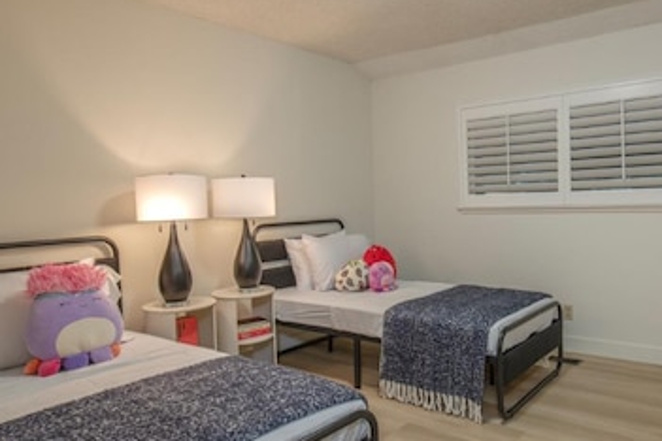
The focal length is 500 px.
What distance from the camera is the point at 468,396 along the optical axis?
2.68 m

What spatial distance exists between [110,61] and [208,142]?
782 millimetres

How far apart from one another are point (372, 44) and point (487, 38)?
949 millimetres

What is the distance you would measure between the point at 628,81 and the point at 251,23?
2.75m

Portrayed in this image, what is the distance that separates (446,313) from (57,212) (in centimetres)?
230

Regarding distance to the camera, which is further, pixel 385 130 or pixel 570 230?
pixel 385 130

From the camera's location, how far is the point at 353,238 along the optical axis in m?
4.22

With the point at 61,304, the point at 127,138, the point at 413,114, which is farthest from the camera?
the point at 413,114

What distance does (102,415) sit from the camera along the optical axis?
5.82ft

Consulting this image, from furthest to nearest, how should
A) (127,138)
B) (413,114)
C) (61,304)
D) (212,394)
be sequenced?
(413,114)
(127,138)
(61,304)
(212,394)

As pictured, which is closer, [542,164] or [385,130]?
[542,164]

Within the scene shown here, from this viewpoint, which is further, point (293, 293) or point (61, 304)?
point (293, 293)

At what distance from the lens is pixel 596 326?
351 cm

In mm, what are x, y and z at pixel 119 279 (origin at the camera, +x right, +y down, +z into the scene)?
(-1203, 345, 3174)

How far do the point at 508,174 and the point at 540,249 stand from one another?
2.21 ft

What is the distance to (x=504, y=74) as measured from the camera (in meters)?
3.94

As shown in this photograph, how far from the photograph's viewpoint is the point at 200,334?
11.2ft

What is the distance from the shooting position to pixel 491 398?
292 centimetres

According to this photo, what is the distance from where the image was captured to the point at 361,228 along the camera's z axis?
4.84 metres

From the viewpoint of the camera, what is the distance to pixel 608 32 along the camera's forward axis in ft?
10.9

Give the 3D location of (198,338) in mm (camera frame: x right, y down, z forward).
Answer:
(-805, 749, 3372)

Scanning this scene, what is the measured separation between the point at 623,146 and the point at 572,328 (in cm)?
144

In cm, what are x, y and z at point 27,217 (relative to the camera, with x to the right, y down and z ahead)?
(-160, -2, 299)
